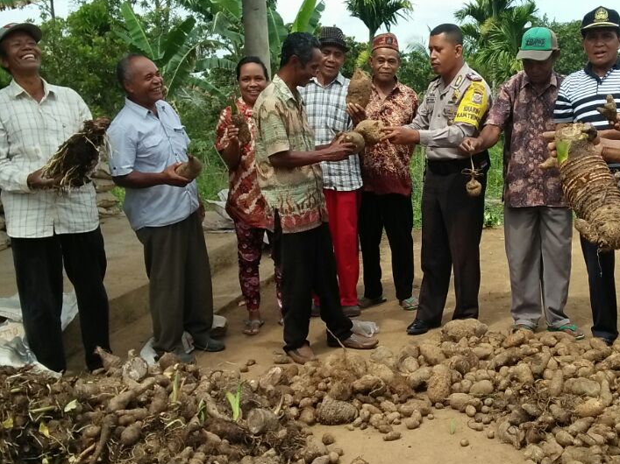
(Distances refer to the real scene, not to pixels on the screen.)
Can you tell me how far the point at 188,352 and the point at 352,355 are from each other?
1.17 meters

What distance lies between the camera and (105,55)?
15.6 meters

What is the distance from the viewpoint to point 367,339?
5.41 meters

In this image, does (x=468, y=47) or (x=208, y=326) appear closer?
(x=208, y=326)

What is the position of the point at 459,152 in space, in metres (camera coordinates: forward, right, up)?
(5.30, 1.05, 0.56)

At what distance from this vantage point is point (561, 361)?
4.49 m

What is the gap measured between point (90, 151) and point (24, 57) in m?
0.63

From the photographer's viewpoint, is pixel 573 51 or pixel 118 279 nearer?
pixel 118 279

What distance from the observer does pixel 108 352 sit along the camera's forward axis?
4.89m

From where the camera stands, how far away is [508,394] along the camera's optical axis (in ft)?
13.8

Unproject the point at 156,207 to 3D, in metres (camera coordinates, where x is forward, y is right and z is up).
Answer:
(5.10, -0.97, 0.16)

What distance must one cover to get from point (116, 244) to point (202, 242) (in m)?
2.34

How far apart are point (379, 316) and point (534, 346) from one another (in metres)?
1.76

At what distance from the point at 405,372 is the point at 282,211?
1.27m

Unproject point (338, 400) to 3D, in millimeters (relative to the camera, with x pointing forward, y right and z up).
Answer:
(4376, 162, -961)

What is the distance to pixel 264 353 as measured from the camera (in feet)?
18.1

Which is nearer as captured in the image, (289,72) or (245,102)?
(289,72)

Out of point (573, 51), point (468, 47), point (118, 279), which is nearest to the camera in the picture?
point (118, 279)

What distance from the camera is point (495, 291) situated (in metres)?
6.81

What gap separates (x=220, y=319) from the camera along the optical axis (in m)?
6.00

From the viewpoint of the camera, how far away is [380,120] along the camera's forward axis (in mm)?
5925

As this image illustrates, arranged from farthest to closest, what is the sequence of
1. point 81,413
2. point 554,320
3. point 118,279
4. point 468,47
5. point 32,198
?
1. point 468,47
2. point 118,279
3. point 554,320
4. point 32,198
5. point 81,413

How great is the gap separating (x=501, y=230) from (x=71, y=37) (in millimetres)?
10388
